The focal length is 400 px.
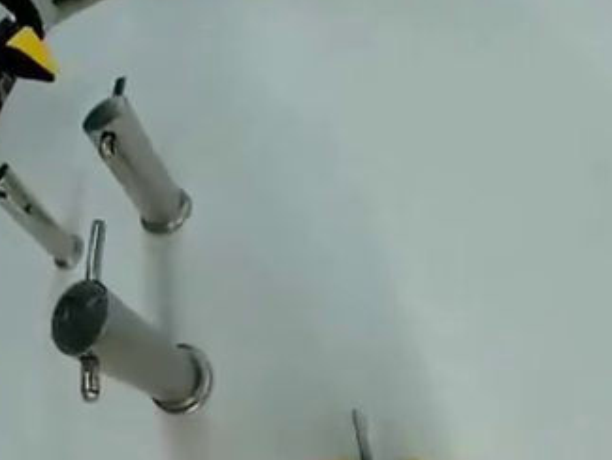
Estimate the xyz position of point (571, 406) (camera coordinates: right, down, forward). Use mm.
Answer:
(94, 61, 110)

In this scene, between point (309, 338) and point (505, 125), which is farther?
point (505, 125)

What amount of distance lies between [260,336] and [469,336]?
0.250ft

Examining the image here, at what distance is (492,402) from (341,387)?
0.05 meters

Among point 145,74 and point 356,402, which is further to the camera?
point 145,74

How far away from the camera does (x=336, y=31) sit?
261 millimetres

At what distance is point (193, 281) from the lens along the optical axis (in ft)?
0.52

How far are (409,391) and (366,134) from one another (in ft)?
0.41

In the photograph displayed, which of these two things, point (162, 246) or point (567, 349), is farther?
point (162, 246)

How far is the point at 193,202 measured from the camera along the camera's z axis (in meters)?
0.18

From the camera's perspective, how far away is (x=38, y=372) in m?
0.15

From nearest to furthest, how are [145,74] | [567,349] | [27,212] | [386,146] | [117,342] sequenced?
[117,342], [567,349], [27,212], [386,146], [145,74]

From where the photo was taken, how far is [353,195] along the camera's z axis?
0.17 m

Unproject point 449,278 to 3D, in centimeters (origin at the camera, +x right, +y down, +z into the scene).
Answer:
(5.4, 1.8, 14.6)

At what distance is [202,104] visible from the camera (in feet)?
0.75

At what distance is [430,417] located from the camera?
4.63 inches

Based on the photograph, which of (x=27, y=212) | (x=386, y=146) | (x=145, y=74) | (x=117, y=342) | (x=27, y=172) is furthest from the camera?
(x=145, y=74)

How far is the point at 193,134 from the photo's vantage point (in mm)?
213

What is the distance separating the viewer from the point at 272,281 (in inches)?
6.07

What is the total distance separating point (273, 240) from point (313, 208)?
0.02 m

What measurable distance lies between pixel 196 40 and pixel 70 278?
20.3 centimetres

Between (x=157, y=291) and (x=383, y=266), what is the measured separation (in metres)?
0.09

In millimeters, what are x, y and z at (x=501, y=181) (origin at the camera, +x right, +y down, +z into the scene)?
(89, -24, 169)
